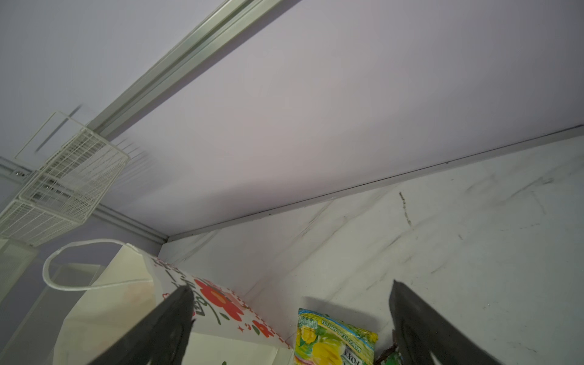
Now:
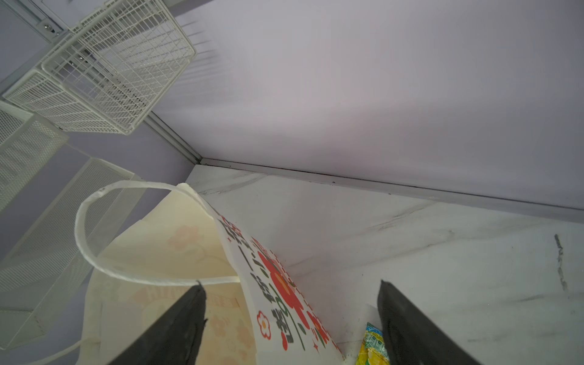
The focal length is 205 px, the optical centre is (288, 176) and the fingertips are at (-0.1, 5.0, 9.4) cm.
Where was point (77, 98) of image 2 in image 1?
[43, 210]
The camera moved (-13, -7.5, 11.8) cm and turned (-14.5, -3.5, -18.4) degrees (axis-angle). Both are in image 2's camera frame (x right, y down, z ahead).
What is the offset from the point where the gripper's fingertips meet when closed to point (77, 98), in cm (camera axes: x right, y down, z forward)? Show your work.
Match in image 1: (43, 210)
Lens distortion: small, but non-square pixels can throw off triangulation
Depth by eye ≈ 19.8 cm
Right of the camera ≈ -20.4 cm
Down from the camera ≈ -7.0 cm
From the fingertips = (right, down, depth) - fingertips = (-20.4, -7.0, 19.8) - (-0.1, 5.0, 9.4) = (-20.3, -12.0, 10.4) cm
Would the fingertips close on that exact spot? no
